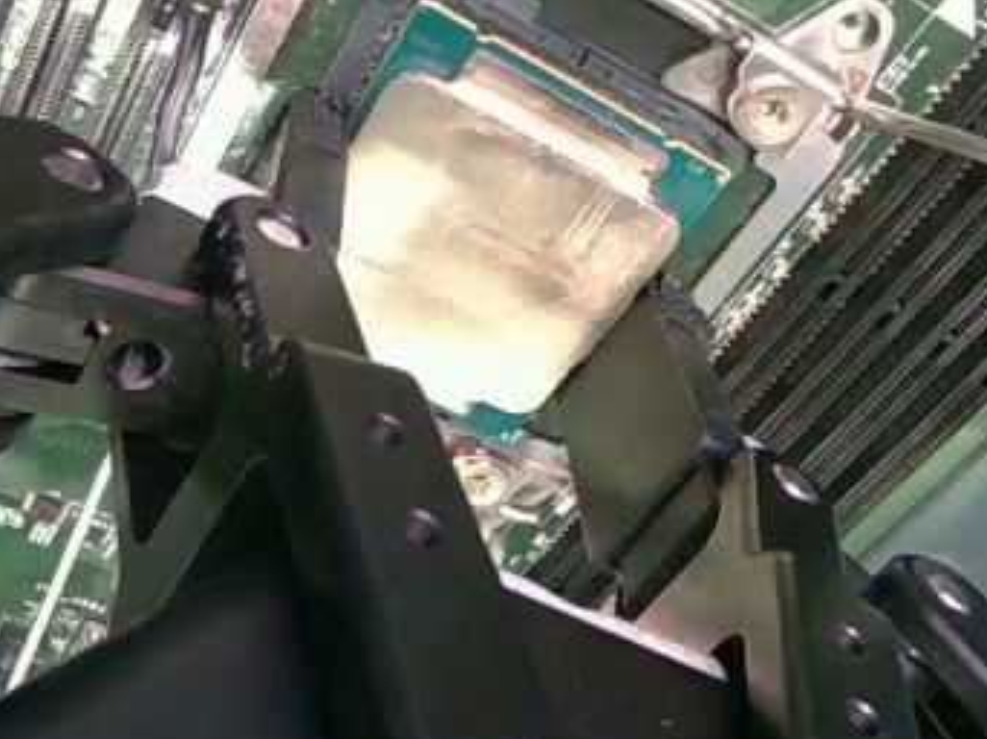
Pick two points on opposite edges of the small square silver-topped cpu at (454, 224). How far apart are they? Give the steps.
Physical size: about 4.1 cm
Endpoints: (350, 165), (619, 317)
Apparent size = sqrt((619 - 350)^2 + (317 - 165)^2) = 309 px
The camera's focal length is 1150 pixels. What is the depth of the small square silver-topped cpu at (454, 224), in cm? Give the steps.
Distance from the camera = focal length * physical size / apparent size = 1150 * 4.1 / 309 = 15.3 cm
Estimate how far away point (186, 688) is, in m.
0.07
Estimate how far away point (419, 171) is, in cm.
13.9
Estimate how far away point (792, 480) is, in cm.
11.9
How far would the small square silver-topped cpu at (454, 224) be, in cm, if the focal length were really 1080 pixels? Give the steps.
Distance from the camera = focal length * physical size / apparent size = 1080 * 4.1 / 309 = 14.3 cm
